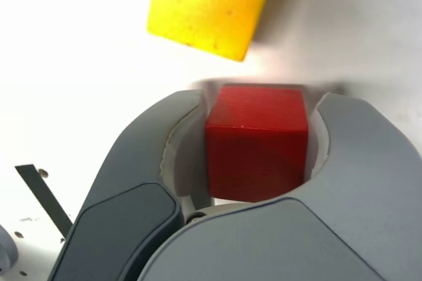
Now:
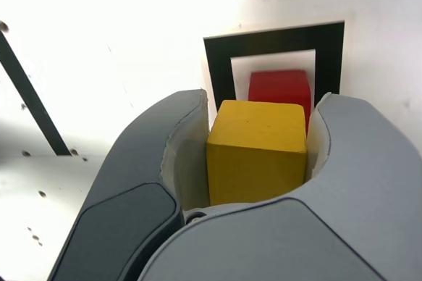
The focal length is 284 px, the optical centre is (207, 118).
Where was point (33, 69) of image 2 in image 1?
[73, 209]
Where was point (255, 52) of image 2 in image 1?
hidden
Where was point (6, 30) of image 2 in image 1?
[46, 175]
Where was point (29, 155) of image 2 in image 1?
hidden
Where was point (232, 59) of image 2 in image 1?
hidden
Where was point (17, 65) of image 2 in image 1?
[55, 205]
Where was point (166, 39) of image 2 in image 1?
hidden
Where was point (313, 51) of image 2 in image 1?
hidden
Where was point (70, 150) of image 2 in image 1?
hidden
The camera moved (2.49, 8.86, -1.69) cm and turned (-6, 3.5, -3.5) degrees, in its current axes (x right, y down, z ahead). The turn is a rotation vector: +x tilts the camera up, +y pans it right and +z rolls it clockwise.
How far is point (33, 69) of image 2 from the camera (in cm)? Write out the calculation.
Same point in image 1: (73, 209)
Lens distortion: small
With the camera's turn undone = (73, 209) rotated by (6, -3.5, 3.5) degrees = (51, 171)
Shift in y = 171 - 69 = 102 px
Pixels from centre = 171 - 118 = 53 px
Depth = (focal length * move down - pixels from centre * move ahead) / shift = (284 * 8.86 - 53 * (-1.69)) / 102 = (2516.24 - (-89.57)) / 102 = 2605.81 / 102 = 25.5 cm
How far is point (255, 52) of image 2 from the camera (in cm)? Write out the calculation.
Same point in image 1: hidden, so can't triangulate
Depth by eye ~ 21.0 cm
